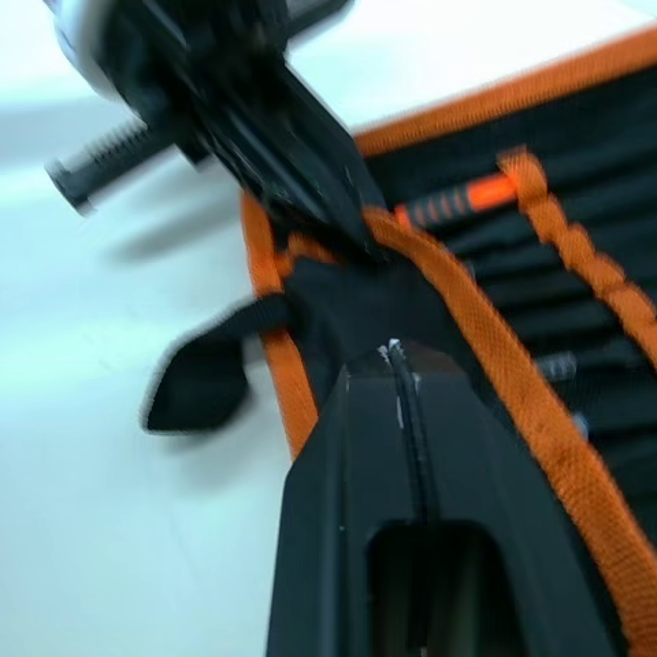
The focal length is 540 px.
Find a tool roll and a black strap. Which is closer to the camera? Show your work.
Tool roll: at (578, 238), depth ≈ 16.4 cm
Black strap: at (200, 389), depth ≈ 13.7 cm
Depths: 13.7 < 16.4
Answer: black strap
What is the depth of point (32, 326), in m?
0.167
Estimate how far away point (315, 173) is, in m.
0.159
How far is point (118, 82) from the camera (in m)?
0.152
